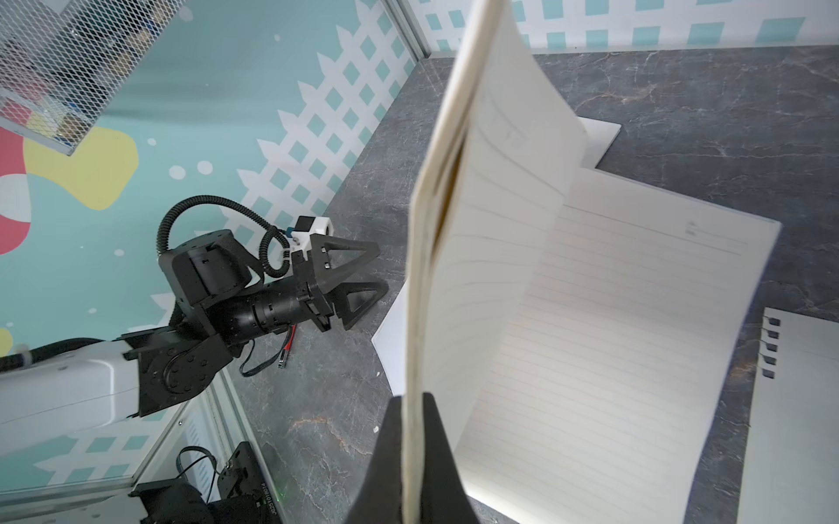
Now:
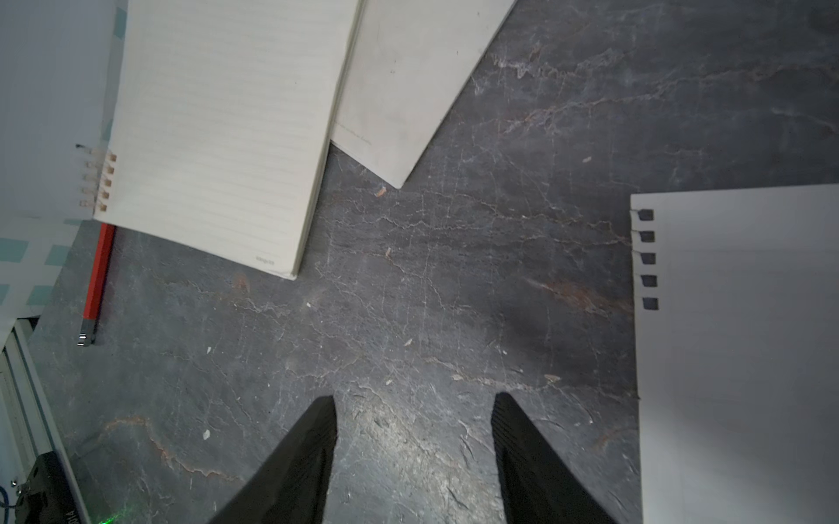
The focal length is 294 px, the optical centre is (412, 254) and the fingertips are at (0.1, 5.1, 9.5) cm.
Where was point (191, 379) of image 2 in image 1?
[364, 393]
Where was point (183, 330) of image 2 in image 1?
[358, 361]
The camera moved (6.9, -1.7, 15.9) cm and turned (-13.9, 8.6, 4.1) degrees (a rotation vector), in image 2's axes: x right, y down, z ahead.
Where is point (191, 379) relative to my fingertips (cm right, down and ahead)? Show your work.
Match in image 1: (364, 393)
Lens distortion: small
Corrected for the turn = (364, 393) rotated by (13.9, -8.6, -4.1) degrees = (330, 321)
Parallax in x = 330 − 191 = 139 px
Pixels from centre = 330 − 412 = -82 px
Depth = (focal length × move right − pixels from centre × move ahead) / parallax = (294 × 6.9 − (-82) × 15.9) / 139 = (2028.6 − (-1303.8)) / 139 = 3332.4 / 139 = 24.0 cm
Right of the camera ≈ -18.1 cm
Down from the camera ≈ 9.6 cm
Offset = (right, down, depth) − fingertips = (-18.1, 9.6, 24.0) − (0.1, 5.1, 9.5) = (-18.2, 4.5, 14.5) cm
Between the fingers? no
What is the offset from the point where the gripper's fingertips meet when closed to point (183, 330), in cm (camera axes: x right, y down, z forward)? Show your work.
Match in image 1: (358, 361)
Lens distortion: small
Corrected for the turn = (358, 361) rotated by (13.9, -8.6, -4.1) degrees = (320, 293)
Parallax in x = 320 − 183 = 137 px
Pixels from centre = 320 − 412 = -92 px
Depth = (focal length × move right − pixels from centre × move ahead) / parallax = (294 × 6.9 − (-92) × 15.9) / 137 = (2028.6 − (-1462.8)) / 137 = 3491.4 / 137 = 25.5 cm
Right of the camera ≈ -19.9 cm
Down from the camera ≈ 6.2 cm
Offset = (right, down, depth) − fingertips = (-19.9, 6.2, 25.5) − (0.1, 5.1, 9.5) = (-20.0, 1.1, 16.0) cm
Between the fingers? no
